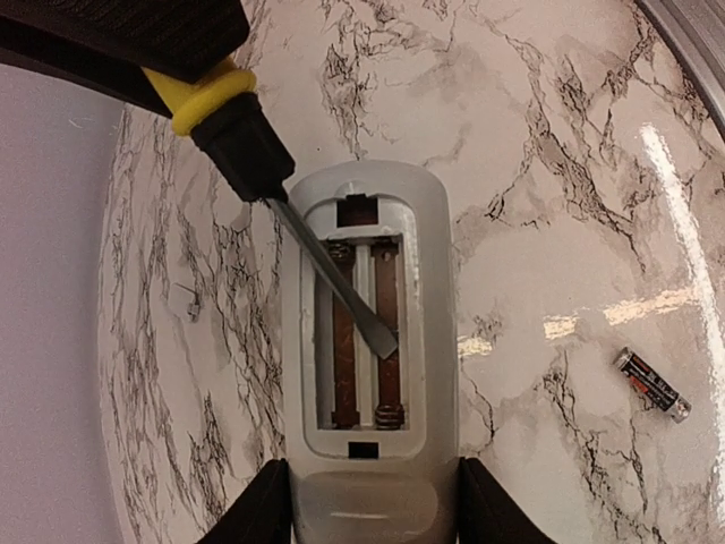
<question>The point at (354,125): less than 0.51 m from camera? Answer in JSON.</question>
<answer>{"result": true}</answer>
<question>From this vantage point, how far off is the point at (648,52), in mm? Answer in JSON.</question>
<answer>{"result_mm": 143}</answer>
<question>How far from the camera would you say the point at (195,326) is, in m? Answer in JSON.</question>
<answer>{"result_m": 0.316}</answer>
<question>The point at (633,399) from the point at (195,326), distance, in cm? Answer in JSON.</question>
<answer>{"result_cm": 32.7}</answer>
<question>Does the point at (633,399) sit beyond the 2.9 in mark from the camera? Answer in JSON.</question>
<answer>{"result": true}</answer>
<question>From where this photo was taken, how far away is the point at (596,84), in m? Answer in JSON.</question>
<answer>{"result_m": 0.160}</answer>
